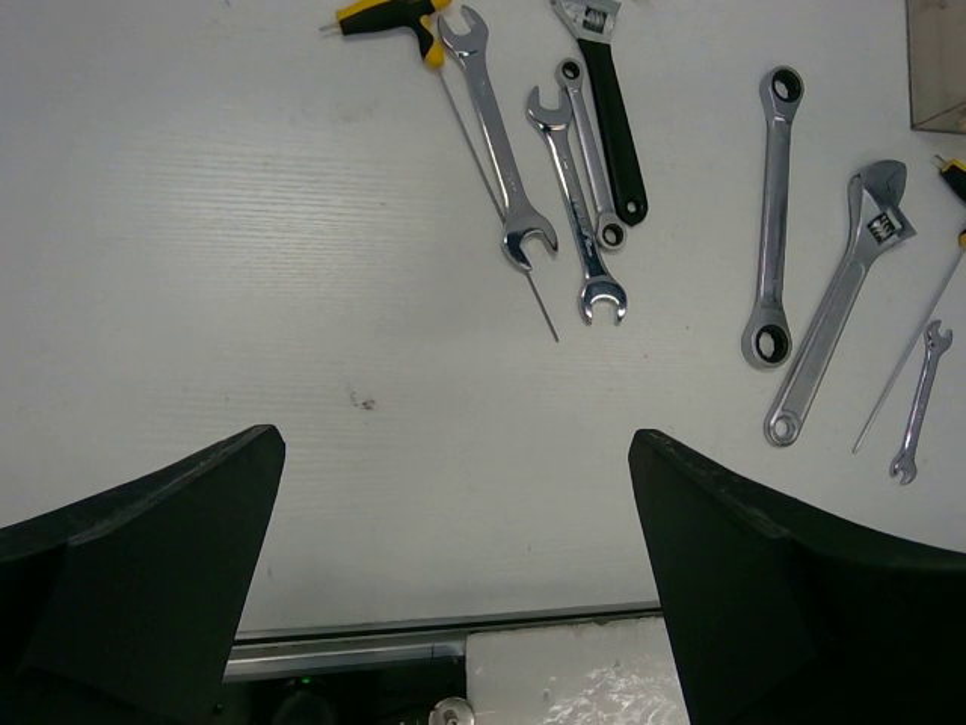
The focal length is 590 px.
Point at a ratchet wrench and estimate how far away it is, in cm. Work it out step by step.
Pixel: (766, 340)
Edges: (765, 369), (779, 67)
Apparent size = sqrt((779 - 765)**2 + (369 - 67)**2) = 302 px
True size ~ 23.0 cm
Depth = focal length * true size / apparent size = 590 * 23.0 / 302 = 44.9 cm
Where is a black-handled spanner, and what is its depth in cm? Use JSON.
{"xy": [615, 142], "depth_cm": 40.9}
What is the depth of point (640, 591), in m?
0.407
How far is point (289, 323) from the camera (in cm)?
36.5
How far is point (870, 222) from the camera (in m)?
0.449
